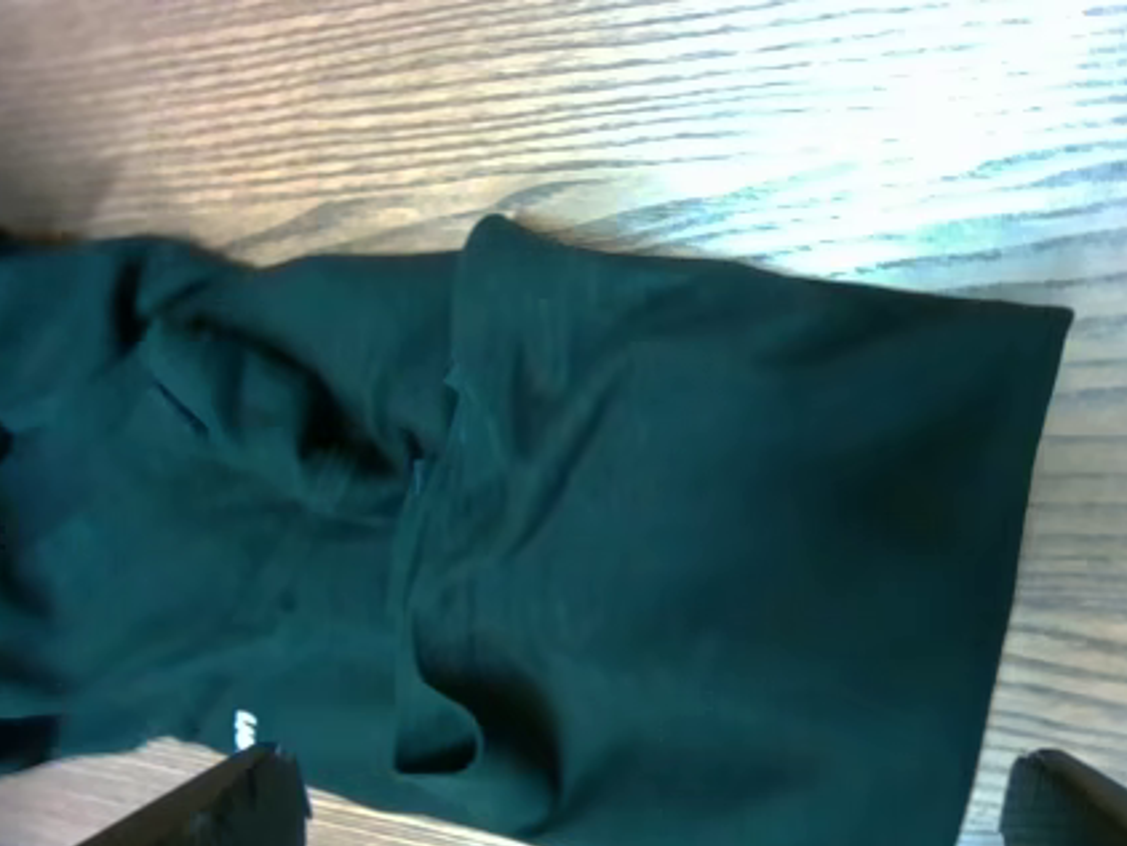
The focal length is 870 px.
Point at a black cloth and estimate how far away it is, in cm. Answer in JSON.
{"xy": [610, 508], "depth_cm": 24.9}
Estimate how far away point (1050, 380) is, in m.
0.225
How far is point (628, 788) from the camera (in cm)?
27.8
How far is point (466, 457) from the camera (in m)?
0.256
